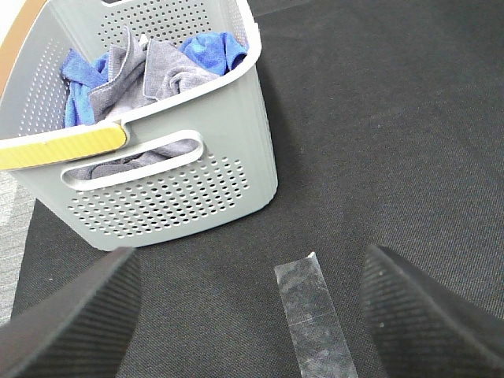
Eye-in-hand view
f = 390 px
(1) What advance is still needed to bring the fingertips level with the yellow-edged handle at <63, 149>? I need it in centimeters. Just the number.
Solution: 18.5
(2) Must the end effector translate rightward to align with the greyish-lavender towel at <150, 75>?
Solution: Nope.
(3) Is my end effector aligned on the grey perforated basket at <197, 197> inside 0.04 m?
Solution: Nope.
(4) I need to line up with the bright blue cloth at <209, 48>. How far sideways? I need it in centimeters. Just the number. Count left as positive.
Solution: 4.8
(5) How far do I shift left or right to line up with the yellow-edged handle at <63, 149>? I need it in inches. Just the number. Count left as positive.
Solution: 5.5
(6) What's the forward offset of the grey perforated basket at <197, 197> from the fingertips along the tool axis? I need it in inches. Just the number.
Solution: 9.8
